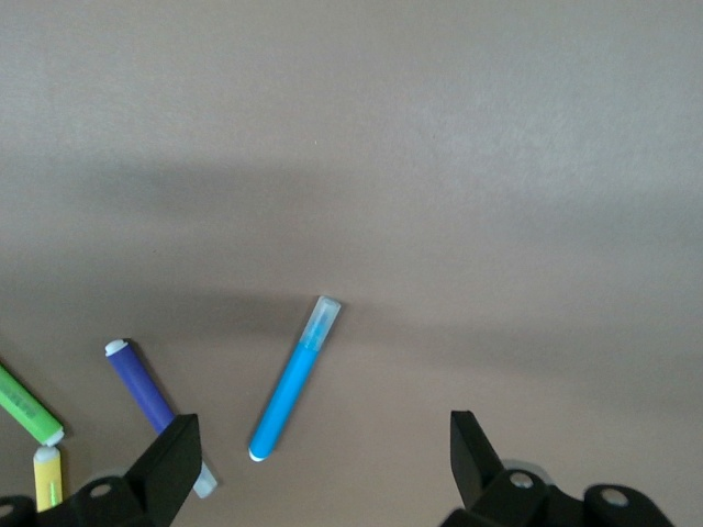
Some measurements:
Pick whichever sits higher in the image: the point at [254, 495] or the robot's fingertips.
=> the robot's fingertips
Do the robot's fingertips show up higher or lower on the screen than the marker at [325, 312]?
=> lower
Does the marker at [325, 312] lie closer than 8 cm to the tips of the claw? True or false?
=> false
